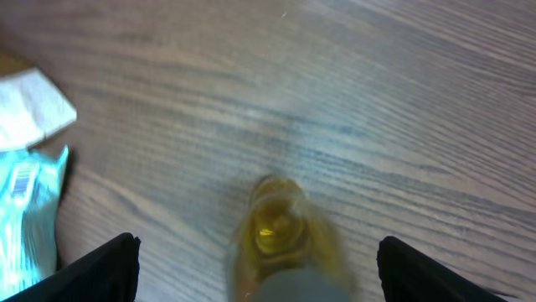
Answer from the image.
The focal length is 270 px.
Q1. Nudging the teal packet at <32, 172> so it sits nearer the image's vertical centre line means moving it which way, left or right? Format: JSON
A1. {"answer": "right"}

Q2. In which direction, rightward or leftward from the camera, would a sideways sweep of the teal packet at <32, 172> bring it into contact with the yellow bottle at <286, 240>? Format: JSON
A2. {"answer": "rightward"}

